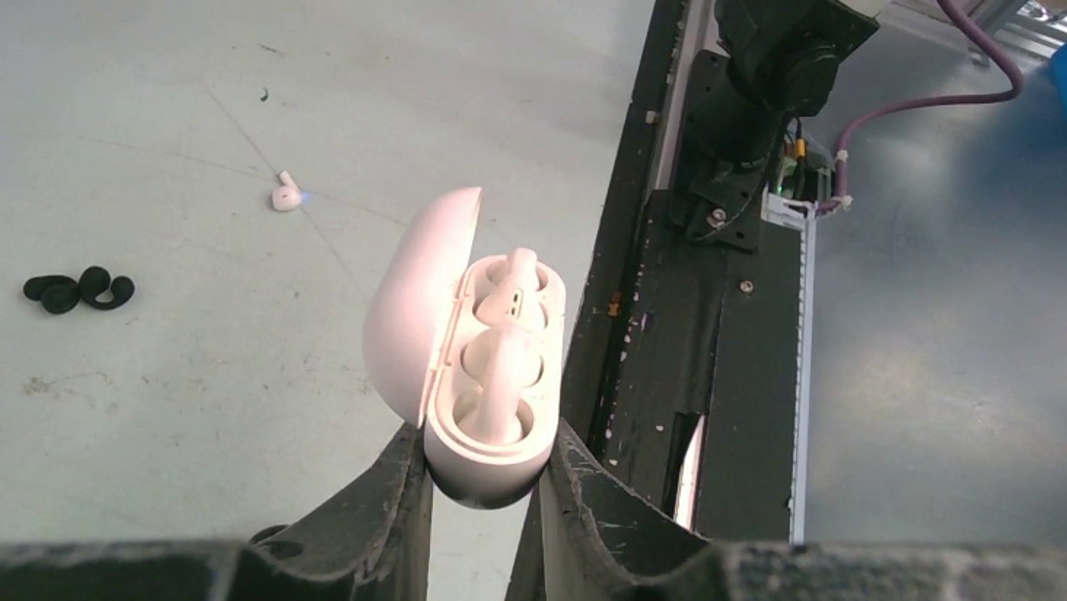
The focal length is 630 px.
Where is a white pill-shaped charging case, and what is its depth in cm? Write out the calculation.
Location: (465, 372)
Opposite edges: (364, 341), (562, 352)
Apparent size = √((562 − 364)² + (352 − 341)²) = 198 px
Actual size ≈ 4.0 cm
Distance = focal length × actual size ÷ apparent size = 630 × 4.0 ÷ 198 = 12.7 cm
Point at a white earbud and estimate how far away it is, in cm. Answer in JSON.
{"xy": [286, 197], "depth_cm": 39.4}
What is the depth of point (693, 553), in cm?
7.5
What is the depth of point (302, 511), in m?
0.323
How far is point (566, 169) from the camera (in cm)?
46.1
